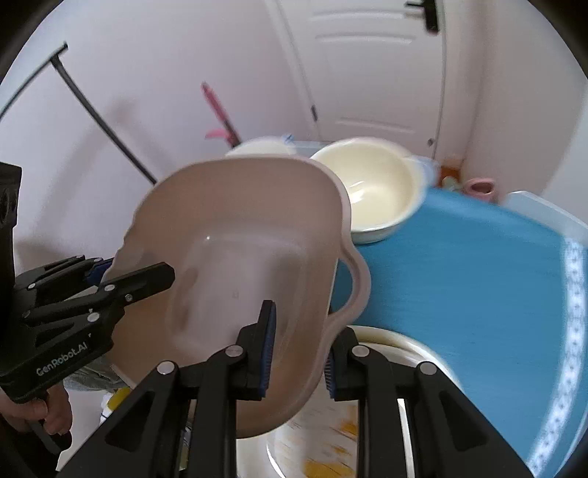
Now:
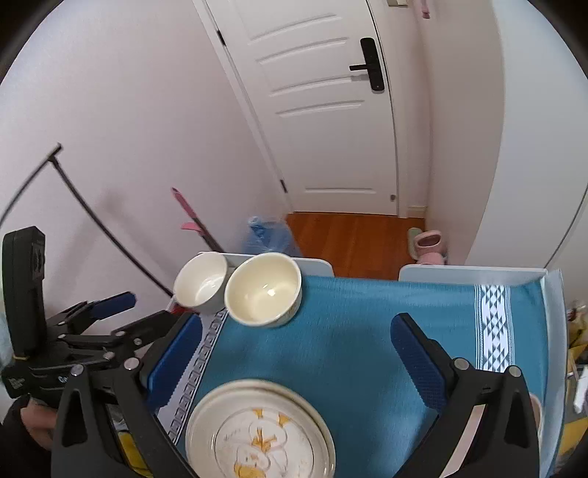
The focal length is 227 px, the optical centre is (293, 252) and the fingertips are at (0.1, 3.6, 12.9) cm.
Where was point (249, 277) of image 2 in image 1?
[332, 167]
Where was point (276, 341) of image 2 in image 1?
[368, 264]
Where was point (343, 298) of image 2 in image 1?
[453, 218]
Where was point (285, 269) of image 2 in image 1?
[386, 166]
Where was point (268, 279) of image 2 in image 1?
[359, 175]
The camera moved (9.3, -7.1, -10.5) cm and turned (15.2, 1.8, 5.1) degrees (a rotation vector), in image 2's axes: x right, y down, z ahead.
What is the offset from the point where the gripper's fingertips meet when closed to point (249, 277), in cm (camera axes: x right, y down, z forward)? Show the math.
Same point in image 1: (332, 167)
Lens distortion: small
Corrected for the turn = (332, 167) rotated by (-15.2, -1.8, -5.1) degrees = (318, 228)
Disparity in x = 318 - 249 = 69 px
Pixels from centre = 318 - 293 = 25 px
Depth = (focal length · move right - pixels from centre · move ahead) / disparity = (227 · 9.3 - 25 · (-10.5)) / 69 = (2111.1 - (-262.5)) / 69 = 2373.6 / 69 = 34.4 cm
Right of the camera ≈ -6.9 cm
Down from the camera ≈ 4.0 cm
From the fingertips = (right, down, depth) - fingertips = (-6.9, 4.0, 34.4) - (0.1, 3.6, 12.9) = (-7.0, 0.4, 21.5) cm
Between the fingers? no
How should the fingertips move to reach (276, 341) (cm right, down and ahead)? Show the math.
Same point in image 1: (368, 264)
Lens distortion: small
Corrected for the turn = (368, 264) rotated by (-15.2, -1.8, -5.1) degrees = (367, 319)
Disparity in x = 367 - 276 = 91 px
Pixels from centre = 367 - 293 = 74 px
Depth = (focal length · move right - pixels from centre · move ahead) / disparity = (227 · 9.3 - 74 · (-10.5)) / 91 = (2111.1 - (-777)) / 91 = 2888.1 / 91 = 31.7 cm
Right of the camera ≈ -2.5 cm
Down from the camera ≈ 13.3 cm
From the fingertips = (right, down, depth) - fingertips = (-2.5, 13.3, 31.7) - (0.1, 3.6, 12.9) = (-2.6, 9.7, 18.8) cm
Between the fingers? no
